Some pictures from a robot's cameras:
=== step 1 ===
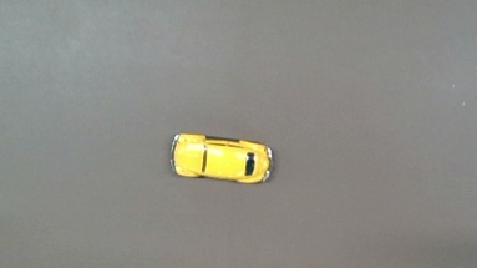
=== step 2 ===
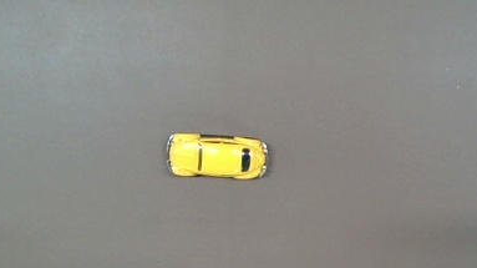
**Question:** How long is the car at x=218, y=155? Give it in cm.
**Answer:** 10.8 cm

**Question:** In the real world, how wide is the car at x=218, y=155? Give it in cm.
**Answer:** 4.3 cm

